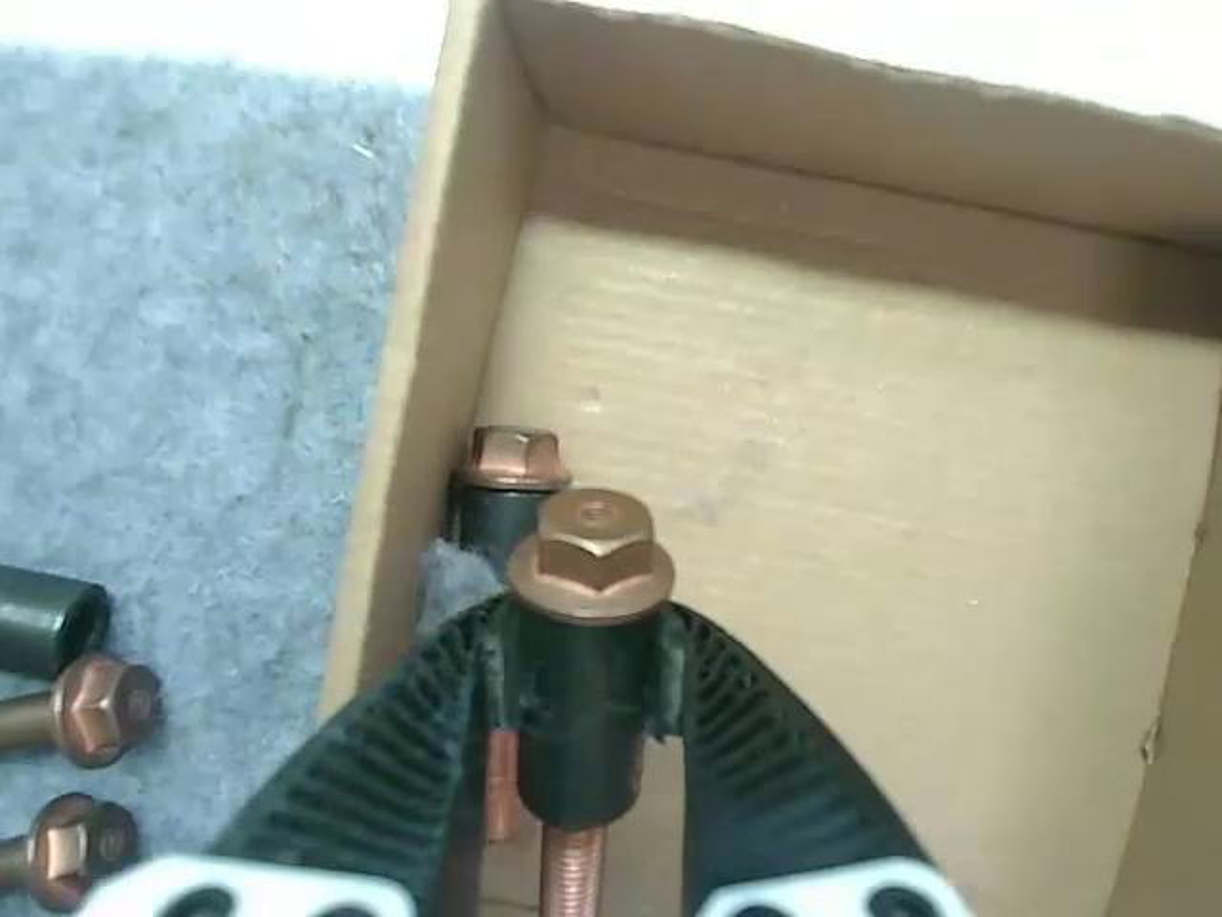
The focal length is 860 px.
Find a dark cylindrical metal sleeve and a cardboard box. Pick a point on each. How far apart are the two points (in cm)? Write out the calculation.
Dark cylindrical metal sleeve: pixel (52, 616), depth ≈ 14.9 cm
Cardboard box: pixel (884, 323), depth ≈ 16.1 cm
Difference in the image plane ≈ 15.6 cm
Depth difference = 16.1 − 14.9 = 1.2 cm
Total distance = √(difference in the image plane² + depth difference²) = √(15.6² + 1.2²) = 15.6 cm
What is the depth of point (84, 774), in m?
0.165
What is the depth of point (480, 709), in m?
0.104
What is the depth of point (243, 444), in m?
0.162
